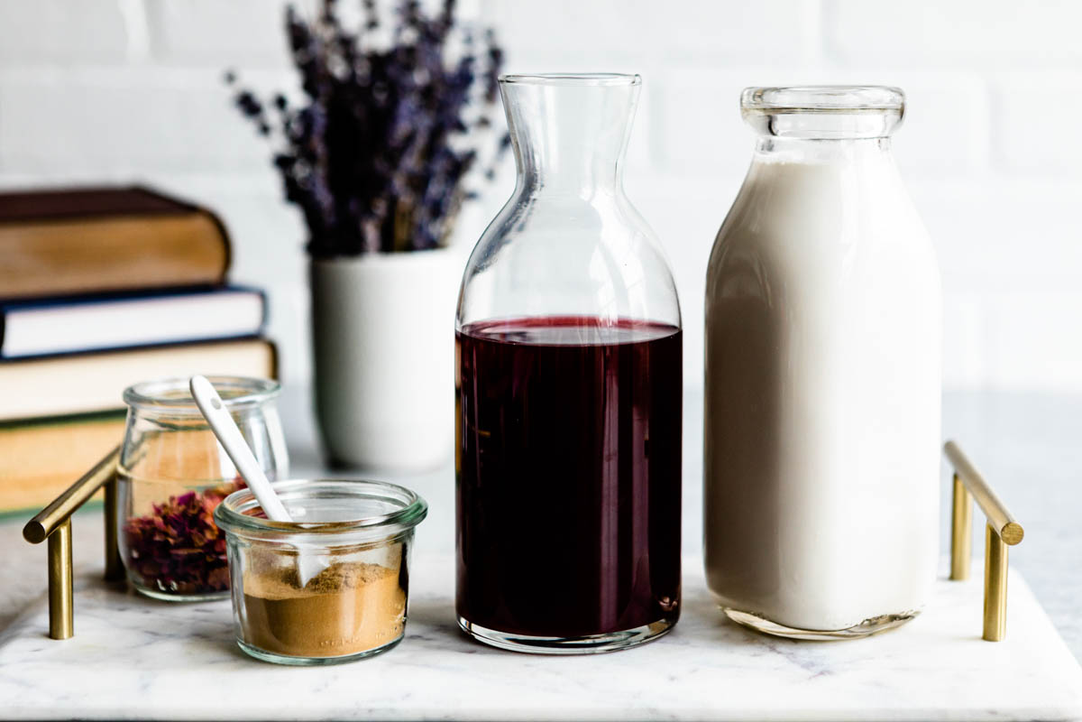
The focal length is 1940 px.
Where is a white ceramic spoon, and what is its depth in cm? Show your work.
Pixel: (249, 467)
Endpoints: (195, 375), (314, 575)
Span in pixels = √((314 - 195)² + (575 - 375)²) = 233 px
Physical span ≈ 7.1 cm
Distance from the camera = focal length × physical span / span in pixels = 1940 × 7.1 / 233 = 59.1 cm
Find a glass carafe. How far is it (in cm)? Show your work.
Pixel: (568, 390)
Endpoints: (568, 78), (568, 650)
Span in pixels = 650 - 78 = 572 px
Physical span ≈ 17.2 cm
Distance from the camera = focal length × physical span / span in pixels = 1940 × 17.2 / 572 = 58.3 cm
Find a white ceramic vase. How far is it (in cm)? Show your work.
Pixel: (385, 357)
Endpoints: (385, 254), (385, 467)
Span in pixels = 467 - 254 = 213 px
Physical span ≈ 9.5 cm
Distance from the camera = focal length × physical span / span in pixels = 1940 × 9.5 / 213 = 86.5 cm
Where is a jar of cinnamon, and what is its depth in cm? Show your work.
Pixel: (320, 569)
Endpoints: (233, 627), (424, 504)
Span in pixels = √((424 - 233)² + (627 - 504)²) = 227 px
Physical span ≈ 6.8 cm
Distance from the camera = focal length × physical span / span in pixels = 1940 × 6.8 / 227 = 58.1 cm
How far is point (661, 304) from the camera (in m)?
0.588
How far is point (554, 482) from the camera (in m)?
0.575
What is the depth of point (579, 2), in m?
1.044
